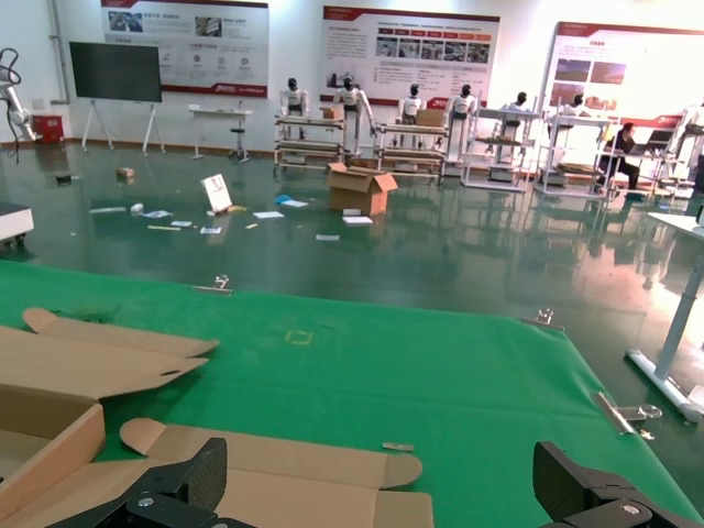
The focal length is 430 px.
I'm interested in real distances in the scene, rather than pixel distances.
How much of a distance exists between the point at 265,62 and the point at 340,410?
6.561 m

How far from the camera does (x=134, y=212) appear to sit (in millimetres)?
4103

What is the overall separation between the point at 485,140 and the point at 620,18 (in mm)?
2140

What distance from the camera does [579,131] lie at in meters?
5.699

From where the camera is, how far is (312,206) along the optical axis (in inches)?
186.50

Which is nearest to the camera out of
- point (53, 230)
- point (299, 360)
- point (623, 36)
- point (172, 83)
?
point (299, 360)

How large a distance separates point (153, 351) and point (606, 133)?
640.4cm

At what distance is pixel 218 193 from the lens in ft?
13.877

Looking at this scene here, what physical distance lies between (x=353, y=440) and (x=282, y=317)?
31.2cm

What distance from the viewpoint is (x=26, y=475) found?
33.7cm

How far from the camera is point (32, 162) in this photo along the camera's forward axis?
19.035 ft

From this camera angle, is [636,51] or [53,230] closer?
[53,230]

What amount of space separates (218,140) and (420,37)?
3304 mm

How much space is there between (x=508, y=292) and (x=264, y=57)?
5.056 metres

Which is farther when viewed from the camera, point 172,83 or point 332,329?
point 172,83

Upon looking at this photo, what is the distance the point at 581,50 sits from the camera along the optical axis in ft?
17.825

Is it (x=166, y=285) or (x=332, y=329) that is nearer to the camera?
(x=332, y=329)

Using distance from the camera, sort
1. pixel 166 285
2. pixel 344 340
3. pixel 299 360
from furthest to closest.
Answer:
pixel 166 285 > pixel 344 340 > pixel 299 360

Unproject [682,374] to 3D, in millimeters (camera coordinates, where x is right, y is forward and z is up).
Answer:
(1585, 2057, -520)

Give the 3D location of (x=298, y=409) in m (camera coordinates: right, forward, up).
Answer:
(-0.066, 0.508, -0.169)

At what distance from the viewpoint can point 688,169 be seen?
208.58 inches

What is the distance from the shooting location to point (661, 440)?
167.6 centimetres

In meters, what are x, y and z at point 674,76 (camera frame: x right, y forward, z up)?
(4.022, 5.348, 2.393)
